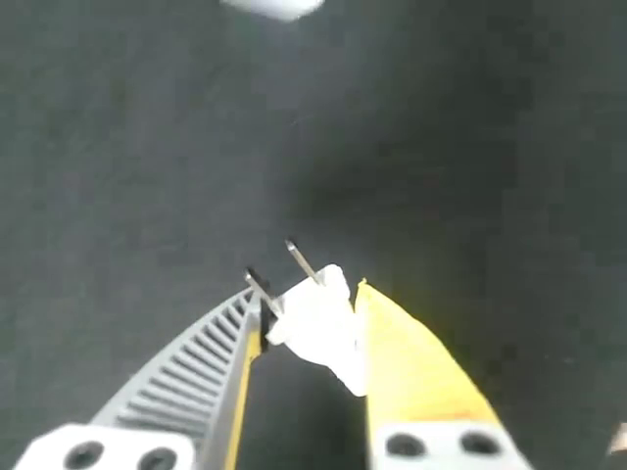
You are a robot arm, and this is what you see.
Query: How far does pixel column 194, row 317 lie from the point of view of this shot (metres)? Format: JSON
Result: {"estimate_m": 0.162}
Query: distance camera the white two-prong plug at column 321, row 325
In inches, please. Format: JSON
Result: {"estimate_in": 4.8}
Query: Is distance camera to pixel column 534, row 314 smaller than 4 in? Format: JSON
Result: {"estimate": false}
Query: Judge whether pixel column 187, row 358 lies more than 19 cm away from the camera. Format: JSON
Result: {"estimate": false}
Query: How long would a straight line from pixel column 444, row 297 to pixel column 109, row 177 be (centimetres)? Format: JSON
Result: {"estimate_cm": 12.9}
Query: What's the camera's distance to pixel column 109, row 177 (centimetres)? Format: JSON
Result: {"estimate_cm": 15.4}
